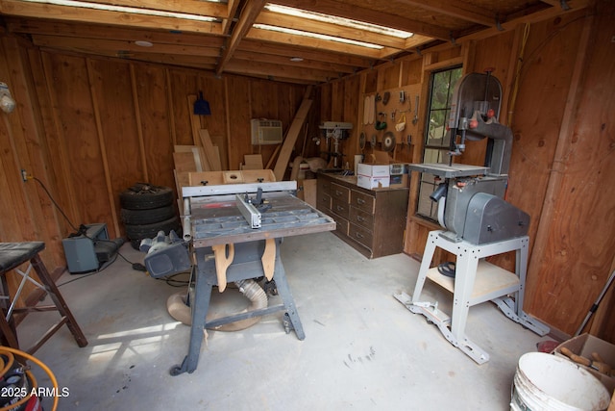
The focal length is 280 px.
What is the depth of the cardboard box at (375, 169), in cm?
305.3
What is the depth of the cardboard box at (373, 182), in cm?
309.4
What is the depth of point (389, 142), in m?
3.393
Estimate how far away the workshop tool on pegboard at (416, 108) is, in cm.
297.1
